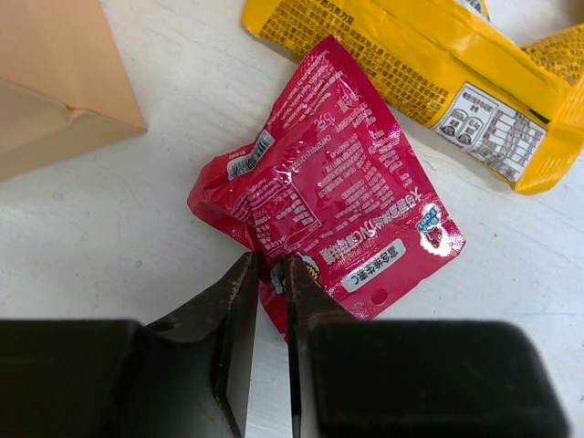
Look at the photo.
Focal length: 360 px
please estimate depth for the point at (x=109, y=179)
Roughly 14.0 centimeters.

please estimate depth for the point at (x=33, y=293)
Roughly 14.4 centimeters.

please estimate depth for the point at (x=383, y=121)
Roughly 12.2 centimeters.

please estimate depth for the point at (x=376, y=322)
Roughly 3.4 centimeters.

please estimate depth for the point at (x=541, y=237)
Roughly 15.9 centimeters.

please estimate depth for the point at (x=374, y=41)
Roughly 11.8 centimeters.

